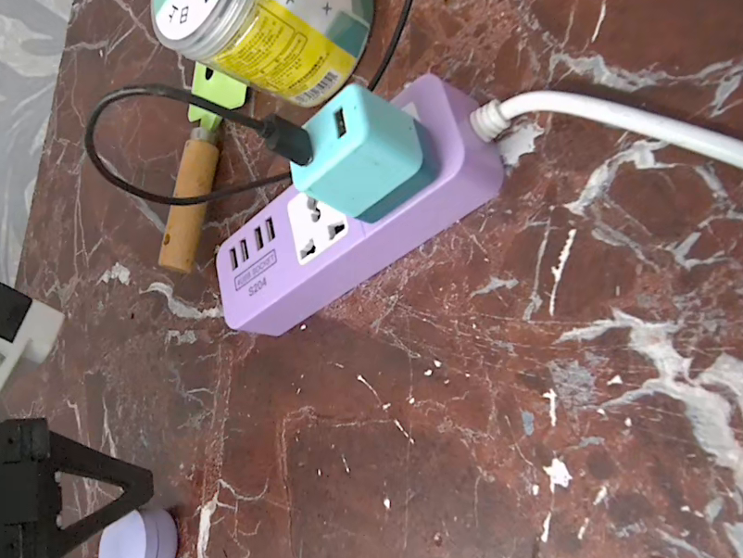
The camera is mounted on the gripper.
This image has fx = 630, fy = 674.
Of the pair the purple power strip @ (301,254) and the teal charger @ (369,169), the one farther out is the purple power strip.
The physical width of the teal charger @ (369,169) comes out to 0.05 meters.
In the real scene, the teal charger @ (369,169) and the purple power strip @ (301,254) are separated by 0.08 meters, point to point.
